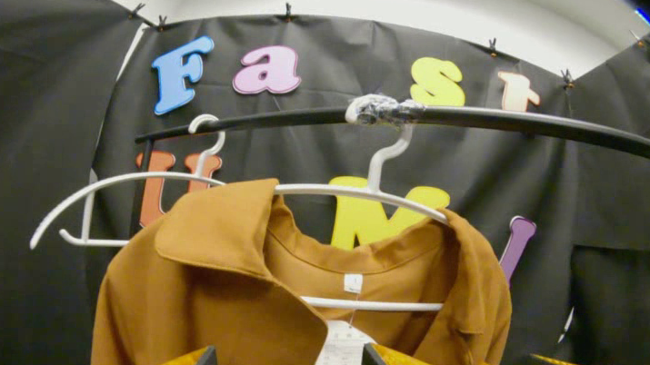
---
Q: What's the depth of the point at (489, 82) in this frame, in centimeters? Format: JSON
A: {"estimate_cm": 75.6}
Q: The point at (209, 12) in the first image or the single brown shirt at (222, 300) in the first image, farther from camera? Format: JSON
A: {"estimate": "point at (209, 12) in the first image"}
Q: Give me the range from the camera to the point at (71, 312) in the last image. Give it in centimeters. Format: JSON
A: {"estimate_cm": 53.1}
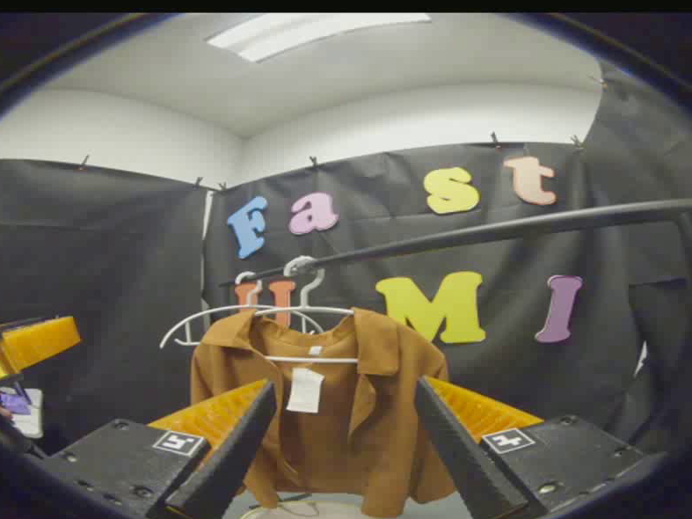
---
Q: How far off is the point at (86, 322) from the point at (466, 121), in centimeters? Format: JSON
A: {"estimate_cm": 229.1}
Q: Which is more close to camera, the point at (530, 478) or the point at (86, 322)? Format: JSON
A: {"estimate": "point at (530, 478)"}
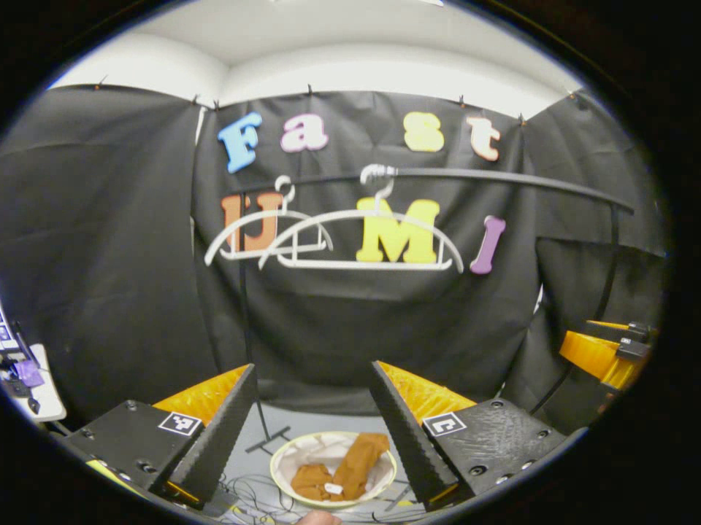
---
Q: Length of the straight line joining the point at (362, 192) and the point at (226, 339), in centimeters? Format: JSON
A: {"estimate_cm": 102.7}
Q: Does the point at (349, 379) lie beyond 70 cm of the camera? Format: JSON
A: {"estimate": true}
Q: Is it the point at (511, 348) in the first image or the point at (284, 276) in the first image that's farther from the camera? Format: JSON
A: {"estimate": "point at (511, 348) in the first image"}
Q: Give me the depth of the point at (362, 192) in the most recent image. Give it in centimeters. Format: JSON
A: {"estimate_cm": 84.1}
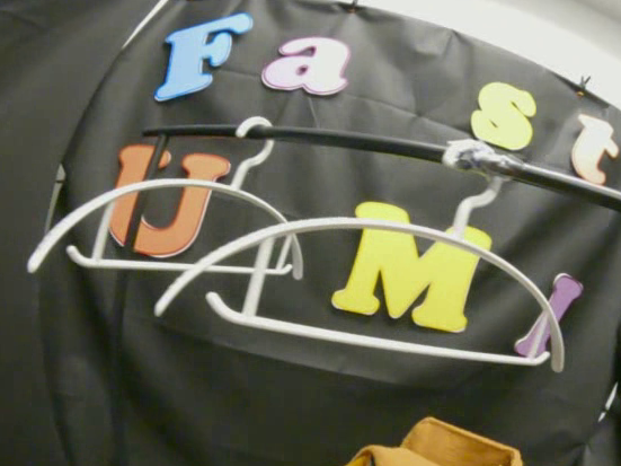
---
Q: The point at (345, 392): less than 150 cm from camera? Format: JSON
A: {"estimate": true}
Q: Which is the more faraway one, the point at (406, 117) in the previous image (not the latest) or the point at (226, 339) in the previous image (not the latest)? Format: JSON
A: {"estimate": "point at (226, 339) in the previous image (not the latest)"}
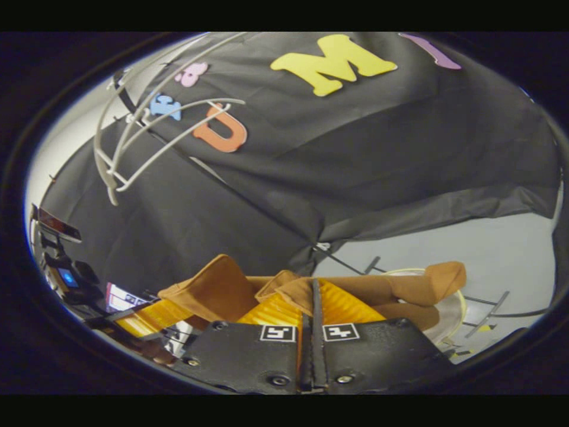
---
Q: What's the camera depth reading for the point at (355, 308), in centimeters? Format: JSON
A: {"estimate_cm": 9.4}
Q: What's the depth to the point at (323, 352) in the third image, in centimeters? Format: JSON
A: {"estimate_cm": 99.3}
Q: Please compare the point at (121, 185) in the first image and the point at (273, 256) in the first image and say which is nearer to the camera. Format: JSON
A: {"estimate": "point at (273, 256) in the first image"}
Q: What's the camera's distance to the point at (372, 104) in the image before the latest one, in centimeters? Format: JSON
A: {"estimate_cm": 81.0}
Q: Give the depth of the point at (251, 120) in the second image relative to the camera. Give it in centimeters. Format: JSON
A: {"estimate_cm": 220.8}
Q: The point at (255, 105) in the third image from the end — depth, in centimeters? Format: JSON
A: {"estimate_cm": 78.1}
